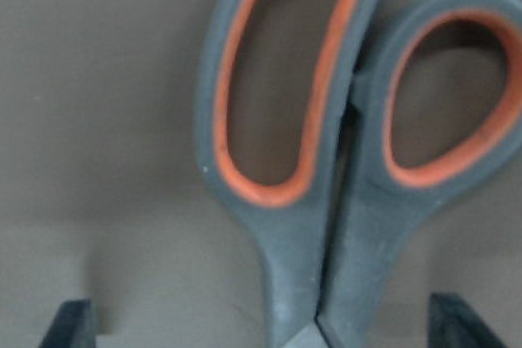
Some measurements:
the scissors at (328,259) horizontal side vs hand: right
